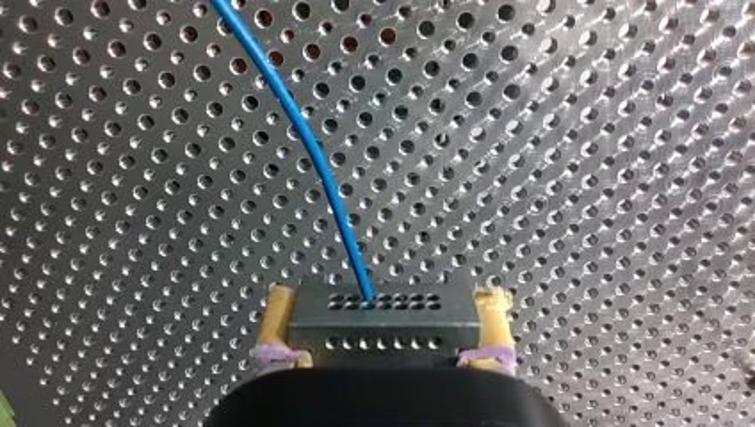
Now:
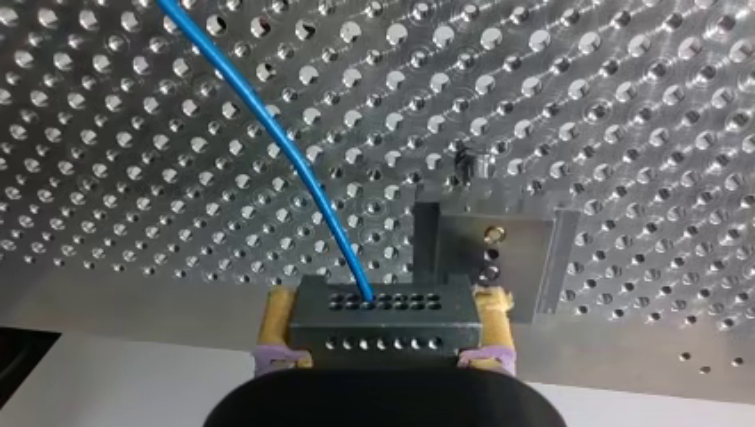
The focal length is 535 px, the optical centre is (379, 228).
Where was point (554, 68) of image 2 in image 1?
out of view
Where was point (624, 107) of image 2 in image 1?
out of view
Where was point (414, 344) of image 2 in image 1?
moved
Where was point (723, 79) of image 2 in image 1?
out of view
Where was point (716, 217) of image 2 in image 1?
out of view
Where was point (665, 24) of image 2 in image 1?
out of view
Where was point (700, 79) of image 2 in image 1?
out of view
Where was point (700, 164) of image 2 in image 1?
out of view
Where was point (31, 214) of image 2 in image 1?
out of view
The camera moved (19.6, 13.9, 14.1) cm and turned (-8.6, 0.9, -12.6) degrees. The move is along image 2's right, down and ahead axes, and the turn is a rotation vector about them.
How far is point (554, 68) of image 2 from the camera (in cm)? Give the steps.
Match in image 1: out of view, so can't triangulate
Depth ~ 23.0 cm
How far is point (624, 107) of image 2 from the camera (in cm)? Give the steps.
Match in image 1: out of view, so can't triangulate
Depth ~ 23.6 cm
